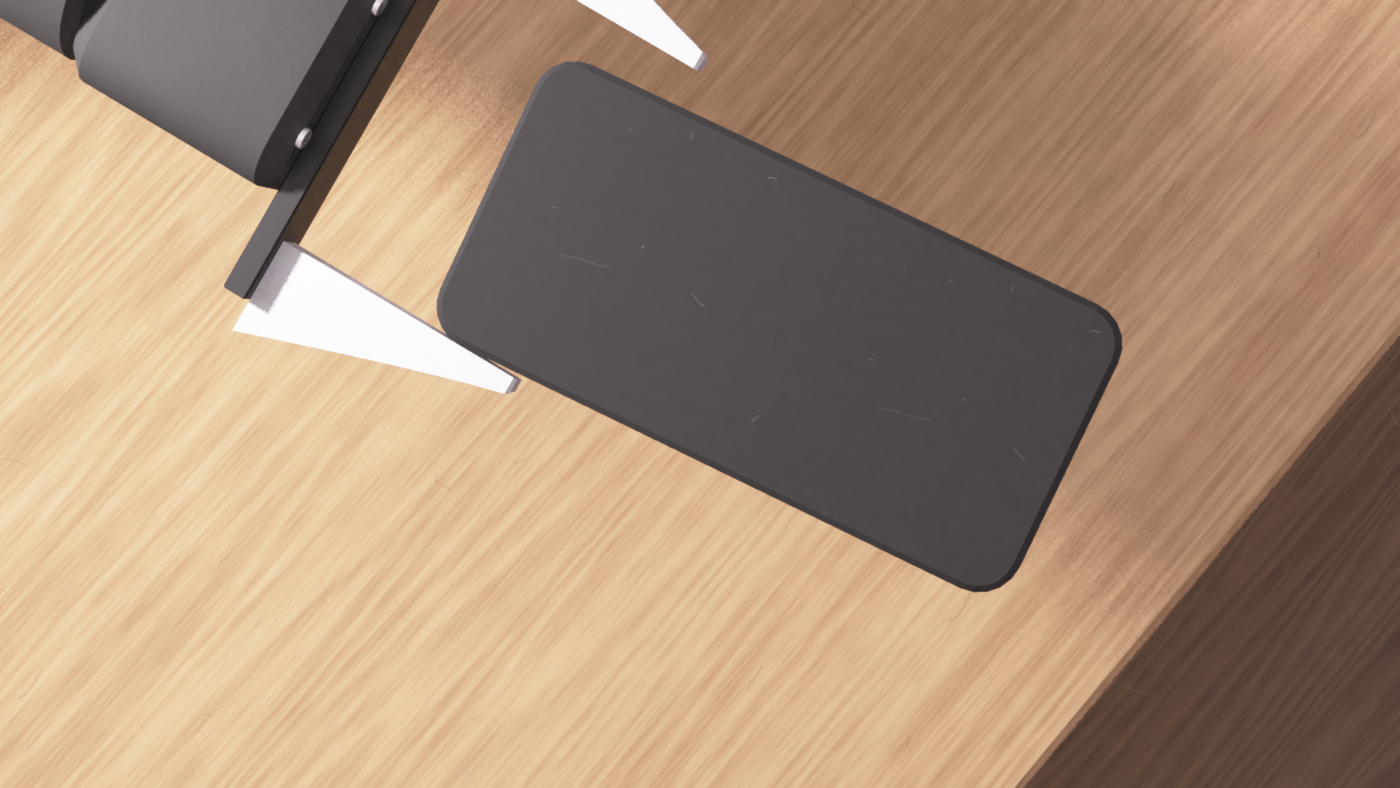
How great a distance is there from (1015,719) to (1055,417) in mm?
329

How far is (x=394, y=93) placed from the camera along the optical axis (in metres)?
1.167

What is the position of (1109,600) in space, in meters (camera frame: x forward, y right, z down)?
(1.128, 0.126, 0.063)

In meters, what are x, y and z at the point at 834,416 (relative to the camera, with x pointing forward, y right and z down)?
(0.812, 0.030, 0.005)

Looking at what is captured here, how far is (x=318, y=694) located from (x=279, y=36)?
35.7 cm

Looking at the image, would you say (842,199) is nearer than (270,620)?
Yes

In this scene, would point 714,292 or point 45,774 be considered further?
point 45,774

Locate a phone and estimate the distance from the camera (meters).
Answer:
(779, 326), 0.814 meters

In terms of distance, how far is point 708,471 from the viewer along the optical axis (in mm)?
1138

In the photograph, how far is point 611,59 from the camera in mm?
1169

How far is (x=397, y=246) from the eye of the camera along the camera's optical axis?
1.155 m

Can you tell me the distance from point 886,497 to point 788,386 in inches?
1.29

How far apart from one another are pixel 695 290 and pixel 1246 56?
0.401 metres

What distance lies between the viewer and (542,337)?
0.821m

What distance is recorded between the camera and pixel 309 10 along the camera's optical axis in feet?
2.660

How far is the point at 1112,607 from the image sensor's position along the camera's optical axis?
44.41 inches

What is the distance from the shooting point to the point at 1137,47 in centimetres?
116.8
